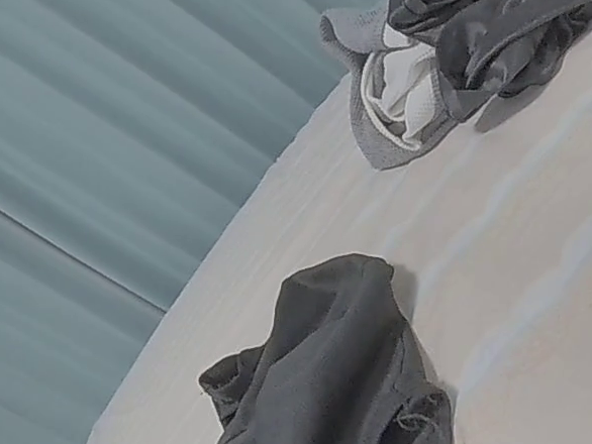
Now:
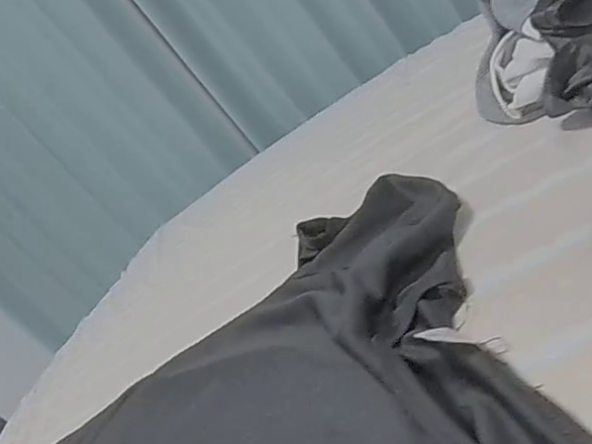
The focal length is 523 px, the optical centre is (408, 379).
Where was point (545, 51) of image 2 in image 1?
[421, 53]
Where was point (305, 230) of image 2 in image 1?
[212, 381]
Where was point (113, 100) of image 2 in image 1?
[8, 311]
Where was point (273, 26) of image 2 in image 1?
[137, 183]
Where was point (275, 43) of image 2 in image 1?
[145, 199]
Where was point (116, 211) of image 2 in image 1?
[51, 421]
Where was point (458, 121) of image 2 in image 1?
[351, 187]
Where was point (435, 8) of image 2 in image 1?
[286, 106]
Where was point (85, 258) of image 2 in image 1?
out of view
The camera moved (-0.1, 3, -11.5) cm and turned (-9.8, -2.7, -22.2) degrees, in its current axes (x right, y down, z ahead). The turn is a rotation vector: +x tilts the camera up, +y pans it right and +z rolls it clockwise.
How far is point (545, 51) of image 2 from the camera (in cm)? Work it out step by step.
Match in image 1: (421, 53)
Lens distortion: too large to triangulate
Depth by eye ≈ 38.2 cm
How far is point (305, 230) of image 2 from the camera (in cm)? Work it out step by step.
Match in image 1: (212, 381)
Lens distortion: too large to triangulate
Depth by eye ≈ 43.8 cm
